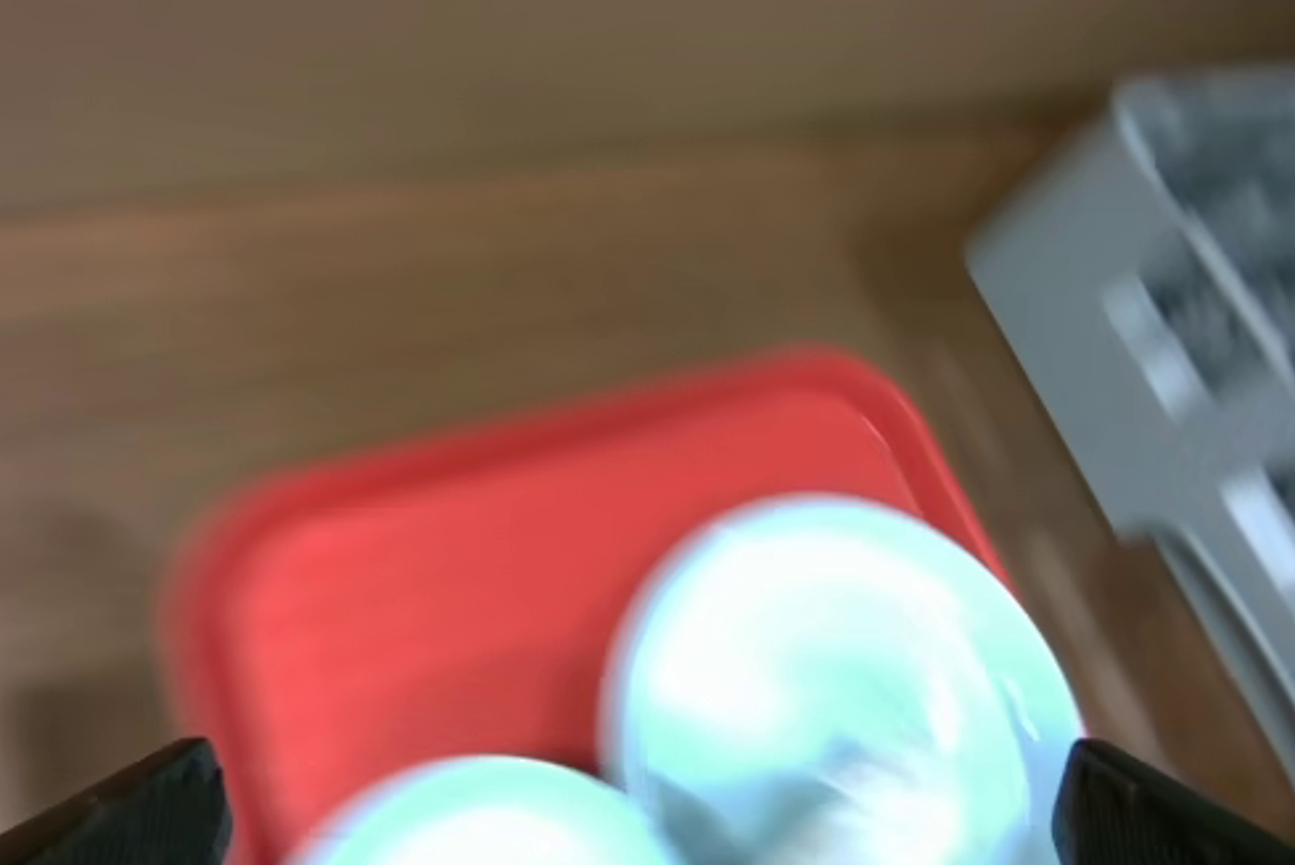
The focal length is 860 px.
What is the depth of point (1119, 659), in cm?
37.1
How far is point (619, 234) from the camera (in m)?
0.39
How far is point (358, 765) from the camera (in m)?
0.28
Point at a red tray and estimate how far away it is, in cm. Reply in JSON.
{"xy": [403, 591], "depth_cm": 30.3}
